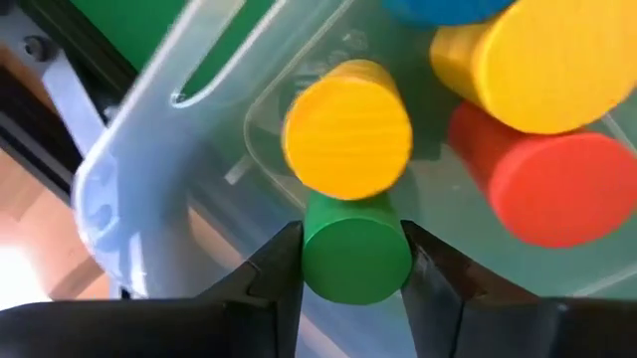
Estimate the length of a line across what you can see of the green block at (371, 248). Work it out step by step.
True size ≈ 2.8 cm
Edge pixels: (303, 247), (410, 250)
Size in pixels = √((410 - 303)² + (250 - 247)²) = 107 px
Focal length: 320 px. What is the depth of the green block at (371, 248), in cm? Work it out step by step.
Distance = focal length × true size / size in pixels = 320 × 2.8 / 107 = 8.4 cm
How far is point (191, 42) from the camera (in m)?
0.067
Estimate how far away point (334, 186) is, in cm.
7.9
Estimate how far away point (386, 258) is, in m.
0.086
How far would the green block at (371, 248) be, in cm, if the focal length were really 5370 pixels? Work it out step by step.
Distance = focal length × true size / size in pixels = 5370 × 2.8 / 107 = 140.5 cm
